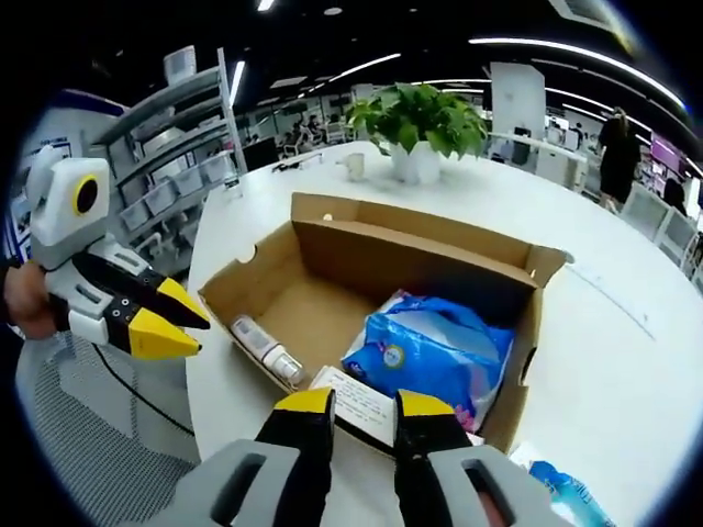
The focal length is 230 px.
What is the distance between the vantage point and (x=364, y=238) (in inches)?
9.35

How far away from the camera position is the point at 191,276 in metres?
0.397

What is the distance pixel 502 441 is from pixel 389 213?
350 millimetres

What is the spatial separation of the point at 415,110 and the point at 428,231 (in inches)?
13.23

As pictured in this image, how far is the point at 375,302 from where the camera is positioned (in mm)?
281

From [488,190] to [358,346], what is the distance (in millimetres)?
582

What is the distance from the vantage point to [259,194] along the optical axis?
756 millimetres

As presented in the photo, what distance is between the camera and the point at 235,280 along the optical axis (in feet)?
0.801

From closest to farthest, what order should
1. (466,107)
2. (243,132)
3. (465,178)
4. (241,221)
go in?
(466,107), (241,221), (465,178), (243,132)

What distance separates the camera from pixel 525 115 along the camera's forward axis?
9.745ft

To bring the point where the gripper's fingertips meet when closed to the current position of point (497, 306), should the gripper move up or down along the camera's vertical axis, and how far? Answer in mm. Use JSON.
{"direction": "up", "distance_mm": 33}

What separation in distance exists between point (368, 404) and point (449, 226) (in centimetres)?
27.7

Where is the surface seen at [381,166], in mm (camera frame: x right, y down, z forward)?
(75, -439, 802)

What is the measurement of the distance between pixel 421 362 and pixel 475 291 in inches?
3.42

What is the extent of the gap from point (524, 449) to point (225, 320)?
34.4 cm

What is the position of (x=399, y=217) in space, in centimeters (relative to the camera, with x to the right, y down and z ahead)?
(6.0, -10.4, 36.4)

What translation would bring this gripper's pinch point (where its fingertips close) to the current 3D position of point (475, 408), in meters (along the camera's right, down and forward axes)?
(0.071, 0.037, 0.009)

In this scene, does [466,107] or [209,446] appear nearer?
[209,446]

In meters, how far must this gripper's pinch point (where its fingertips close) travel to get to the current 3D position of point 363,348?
0.062

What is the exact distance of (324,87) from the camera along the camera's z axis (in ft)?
14.443

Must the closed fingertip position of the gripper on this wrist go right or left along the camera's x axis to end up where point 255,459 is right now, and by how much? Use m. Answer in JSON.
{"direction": "left", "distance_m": 0.041}

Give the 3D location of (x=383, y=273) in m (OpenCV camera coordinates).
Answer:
(0.024, -0.009, 0.250)

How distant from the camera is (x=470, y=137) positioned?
449 mm

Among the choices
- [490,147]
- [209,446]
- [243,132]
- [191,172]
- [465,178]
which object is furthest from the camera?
[243,132]

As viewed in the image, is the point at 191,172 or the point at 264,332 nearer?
the point at 264,332

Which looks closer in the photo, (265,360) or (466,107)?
(265,360)

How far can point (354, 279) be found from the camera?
286 mm
